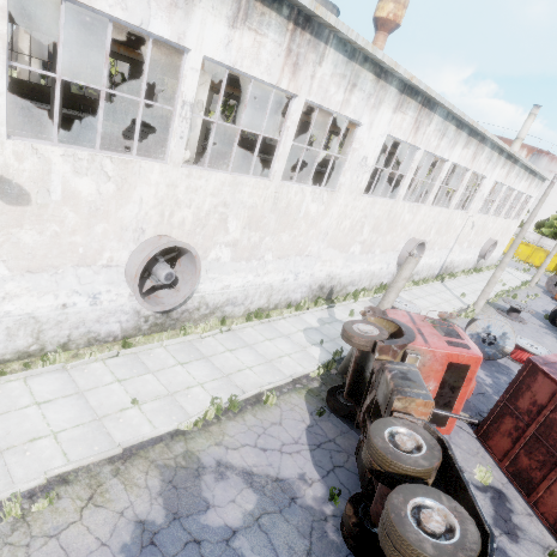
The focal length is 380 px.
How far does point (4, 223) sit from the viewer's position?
769 cm

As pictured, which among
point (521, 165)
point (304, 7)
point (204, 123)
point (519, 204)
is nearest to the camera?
point (304, 7)

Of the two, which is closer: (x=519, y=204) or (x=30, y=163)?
(x=30, y=163)

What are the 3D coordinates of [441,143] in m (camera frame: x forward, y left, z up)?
(21.06, -8.25, 6.84)

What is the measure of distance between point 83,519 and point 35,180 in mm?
6743

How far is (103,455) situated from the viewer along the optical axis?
7.44 meters

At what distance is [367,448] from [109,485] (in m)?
5.03

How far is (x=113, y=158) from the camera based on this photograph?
8.84 metres

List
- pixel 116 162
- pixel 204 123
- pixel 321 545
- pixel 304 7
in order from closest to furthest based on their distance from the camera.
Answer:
pixel 321 545 → pixel 116 162 → pixel 304 7 → pixel 204 123

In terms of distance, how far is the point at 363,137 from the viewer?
15.8 metres

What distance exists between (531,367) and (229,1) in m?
12.6

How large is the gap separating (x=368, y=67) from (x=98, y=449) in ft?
47.1

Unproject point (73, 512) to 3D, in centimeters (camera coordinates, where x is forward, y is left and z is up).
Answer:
(633, 369, -422)

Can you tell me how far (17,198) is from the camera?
7.69 metres

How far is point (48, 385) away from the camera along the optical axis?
8.74 meters

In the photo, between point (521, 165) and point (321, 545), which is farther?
point (521, 165)

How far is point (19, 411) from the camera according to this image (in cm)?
783

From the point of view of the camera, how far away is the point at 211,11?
29.9 feet

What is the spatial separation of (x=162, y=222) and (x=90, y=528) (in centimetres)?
741

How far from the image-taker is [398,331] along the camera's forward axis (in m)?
11.4

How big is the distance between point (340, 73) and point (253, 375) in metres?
10.2

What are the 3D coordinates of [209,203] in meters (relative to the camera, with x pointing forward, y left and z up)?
(11.52, 2.12, 2.22)

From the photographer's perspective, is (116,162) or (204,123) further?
(204,123)
